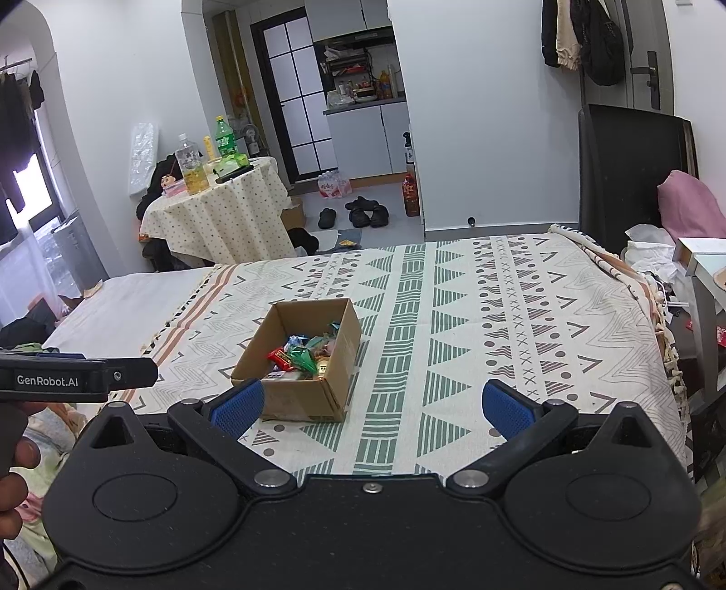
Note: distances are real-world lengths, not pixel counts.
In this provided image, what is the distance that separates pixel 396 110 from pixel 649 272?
2448 mm

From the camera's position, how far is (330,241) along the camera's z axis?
2.078m

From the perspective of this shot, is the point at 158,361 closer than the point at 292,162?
Yes

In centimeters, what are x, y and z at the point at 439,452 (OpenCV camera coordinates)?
(8.7, 20.0, 40.2)

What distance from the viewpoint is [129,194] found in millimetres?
1510

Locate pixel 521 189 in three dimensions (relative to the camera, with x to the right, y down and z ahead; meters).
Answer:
(0.782, -0.571, 1.593)

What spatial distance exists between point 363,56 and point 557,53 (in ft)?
7.161

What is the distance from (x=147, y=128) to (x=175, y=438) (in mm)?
2192

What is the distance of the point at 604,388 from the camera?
399mm

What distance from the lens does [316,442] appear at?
0.451 m

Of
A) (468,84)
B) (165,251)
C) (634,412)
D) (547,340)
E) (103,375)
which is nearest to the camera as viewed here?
(634,412)

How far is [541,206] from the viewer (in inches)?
63.73

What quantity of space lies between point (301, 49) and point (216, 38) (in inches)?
36.41

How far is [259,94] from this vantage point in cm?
291.7

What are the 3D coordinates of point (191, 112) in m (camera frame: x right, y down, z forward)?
(-1.047, -1.076, 1.531)

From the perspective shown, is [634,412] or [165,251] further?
[165,251]

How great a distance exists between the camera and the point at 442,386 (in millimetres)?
489

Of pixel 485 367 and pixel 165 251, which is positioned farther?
pixel 165 251

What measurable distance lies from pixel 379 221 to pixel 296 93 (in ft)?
6.384

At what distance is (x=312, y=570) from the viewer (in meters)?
0.036

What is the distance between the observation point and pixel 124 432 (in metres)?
0.067

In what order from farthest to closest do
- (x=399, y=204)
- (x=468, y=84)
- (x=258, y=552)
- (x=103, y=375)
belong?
(x=399, y=204) → (x=468, y=84) → (x=103, y=375) → (x=258, y=552)

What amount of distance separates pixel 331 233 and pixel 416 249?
4.519 ft
